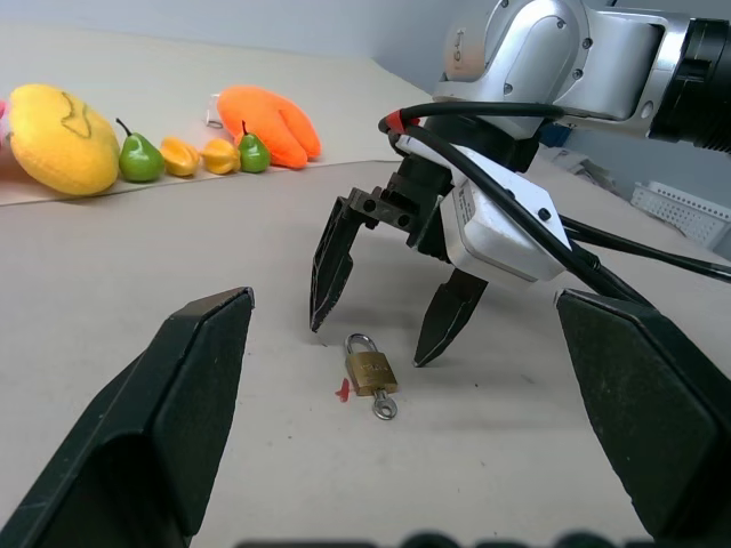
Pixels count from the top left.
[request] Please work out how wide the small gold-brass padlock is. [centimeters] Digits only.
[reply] 2.4
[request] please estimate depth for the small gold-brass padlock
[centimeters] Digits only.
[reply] 24.7
